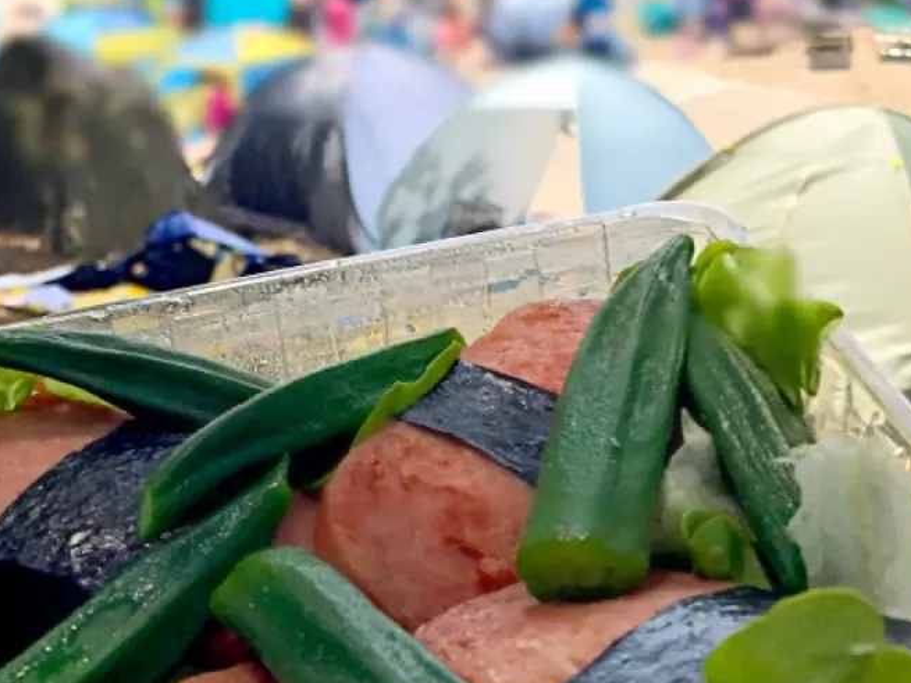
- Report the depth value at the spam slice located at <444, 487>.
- 45.7 cm
